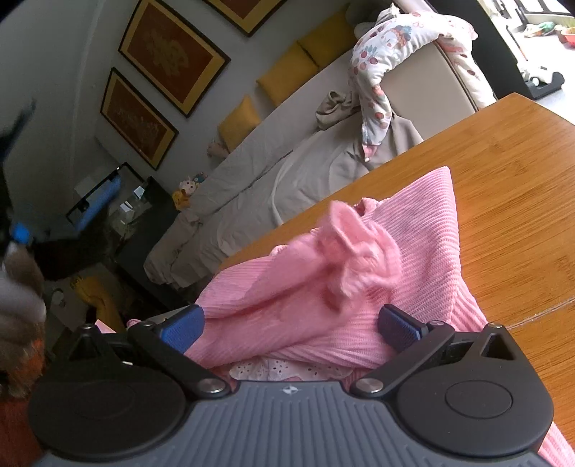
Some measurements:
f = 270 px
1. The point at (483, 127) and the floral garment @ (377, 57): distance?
49.1 cm or so.
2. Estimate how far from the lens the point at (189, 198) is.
About 233.9 cm.
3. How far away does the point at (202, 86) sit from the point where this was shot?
That's 170.2 cm.
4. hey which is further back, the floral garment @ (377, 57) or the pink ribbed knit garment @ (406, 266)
The floral garment is more distant.
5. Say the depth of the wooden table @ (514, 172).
About 14.6 cm from the camera.
